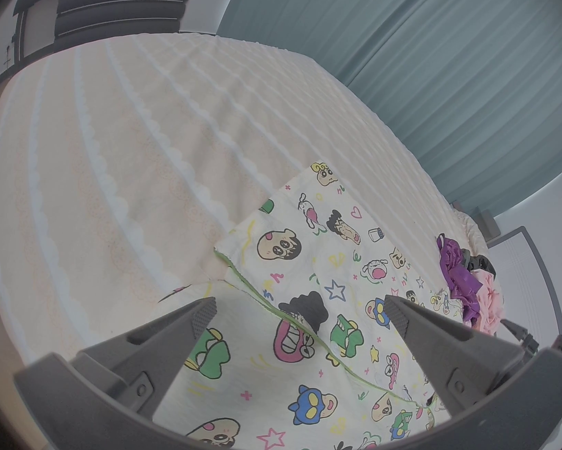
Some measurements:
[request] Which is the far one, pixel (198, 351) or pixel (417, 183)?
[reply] Pixel (417, 183).
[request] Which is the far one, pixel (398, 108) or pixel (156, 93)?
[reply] Pixel (398, 108).
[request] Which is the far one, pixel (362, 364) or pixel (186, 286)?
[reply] Pixel (362, 364).
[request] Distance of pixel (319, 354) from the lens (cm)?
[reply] 14.8 centimetres.
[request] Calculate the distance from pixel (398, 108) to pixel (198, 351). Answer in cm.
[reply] 155.4 centimetres.
